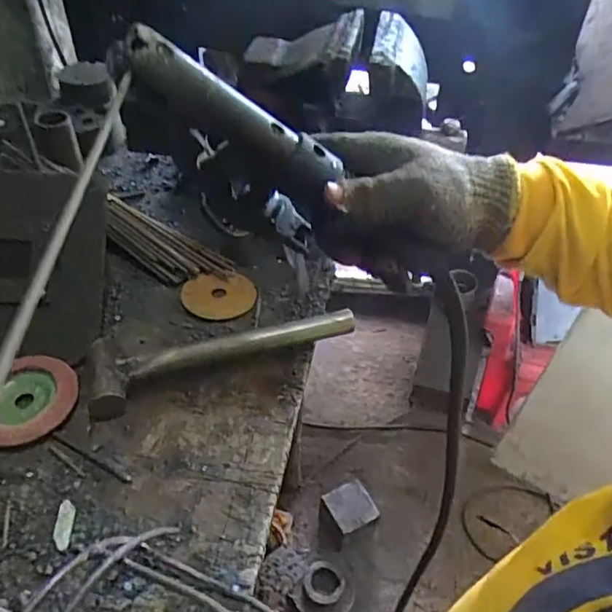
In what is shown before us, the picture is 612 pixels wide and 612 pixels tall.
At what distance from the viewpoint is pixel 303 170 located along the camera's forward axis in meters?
0.326

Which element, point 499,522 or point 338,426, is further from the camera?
point 338,426

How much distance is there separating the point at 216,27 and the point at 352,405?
3.131ft

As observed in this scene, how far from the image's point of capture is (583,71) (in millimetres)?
1108

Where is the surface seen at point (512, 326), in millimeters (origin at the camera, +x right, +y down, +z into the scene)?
(501, 50, 1372)

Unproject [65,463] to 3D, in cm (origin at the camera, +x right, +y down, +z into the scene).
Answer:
(-19.1, 12.5, 44.9)

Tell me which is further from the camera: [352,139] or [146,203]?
[146,203]

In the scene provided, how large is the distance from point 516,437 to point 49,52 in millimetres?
1416

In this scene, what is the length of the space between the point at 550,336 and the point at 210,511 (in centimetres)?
116.9

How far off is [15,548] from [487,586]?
31.9 cm

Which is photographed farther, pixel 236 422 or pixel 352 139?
pixel 236 422

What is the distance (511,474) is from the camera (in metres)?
1.358

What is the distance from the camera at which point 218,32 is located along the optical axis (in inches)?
45.87

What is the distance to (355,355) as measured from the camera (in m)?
1.597

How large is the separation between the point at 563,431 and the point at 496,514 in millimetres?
252

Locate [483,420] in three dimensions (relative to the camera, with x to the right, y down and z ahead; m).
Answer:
(0.464, 0.300, 1.479)

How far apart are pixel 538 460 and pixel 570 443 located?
8.7 centimetres

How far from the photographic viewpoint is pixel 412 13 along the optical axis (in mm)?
1058

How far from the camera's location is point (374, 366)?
62.12 inches

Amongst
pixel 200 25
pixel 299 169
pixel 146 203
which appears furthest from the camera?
pixel 200 25

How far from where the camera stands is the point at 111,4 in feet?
3.662

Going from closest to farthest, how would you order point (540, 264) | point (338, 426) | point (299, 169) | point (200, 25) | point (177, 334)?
point (299, 169) → point (540, 264) → point (177, 334) → point (200, 25) → point (338, 426)

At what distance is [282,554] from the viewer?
105.9 cm
